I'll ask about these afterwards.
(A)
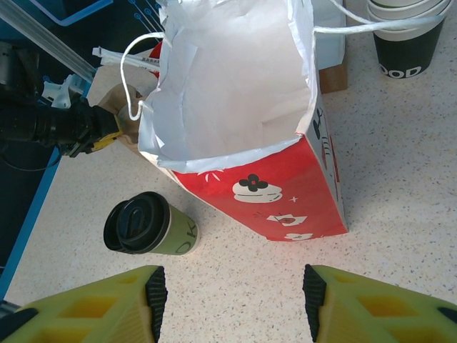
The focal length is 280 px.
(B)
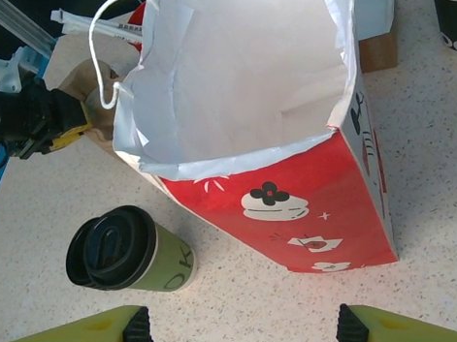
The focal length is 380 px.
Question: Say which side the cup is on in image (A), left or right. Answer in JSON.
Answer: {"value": "left"}

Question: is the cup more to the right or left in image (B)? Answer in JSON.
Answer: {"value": "left"}

